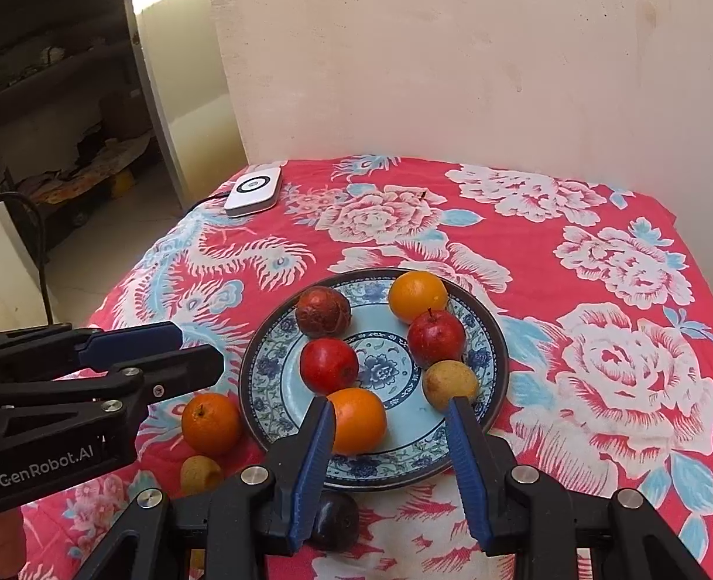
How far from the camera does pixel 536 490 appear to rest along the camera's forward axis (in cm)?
6.5

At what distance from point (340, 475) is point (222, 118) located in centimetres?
172.9

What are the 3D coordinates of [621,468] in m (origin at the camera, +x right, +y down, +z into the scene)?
(0.129, 0.087, 0.125)

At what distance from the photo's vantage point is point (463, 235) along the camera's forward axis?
29.1 cm

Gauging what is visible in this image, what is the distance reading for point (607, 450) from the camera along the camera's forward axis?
136mm

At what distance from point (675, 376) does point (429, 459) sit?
0.546 ft

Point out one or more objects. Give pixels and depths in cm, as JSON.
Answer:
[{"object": "small tan fruit", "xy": [200, 473], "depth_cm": 14.5}, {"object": "blue-patterned plate", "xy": [489, 389], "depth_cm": 16.8}, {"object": "dark fruit", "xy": [335, 518], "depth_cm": 12.4}]

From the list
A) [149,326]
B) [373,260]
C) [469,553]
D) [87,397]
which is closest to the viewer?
[87,397]

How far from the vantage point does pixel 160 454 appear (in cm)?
17.7

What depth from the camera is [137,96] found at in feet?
7.297

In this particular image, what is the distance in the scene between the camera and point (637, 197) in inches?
12.57

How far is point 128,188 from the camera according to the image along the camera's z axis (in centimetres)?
242.7

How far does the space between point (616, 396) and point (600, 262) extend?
0.434 ft

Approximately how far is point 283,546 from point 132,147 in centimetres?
315.4

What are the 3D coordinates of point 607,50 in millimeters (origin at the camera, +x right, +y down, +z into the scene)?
(251, -261, 246)

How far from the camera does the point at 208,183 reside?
4.974 ft

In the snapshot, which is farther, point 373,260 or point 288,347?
point 373,260

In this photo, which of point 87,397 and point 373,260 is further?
point 373,260
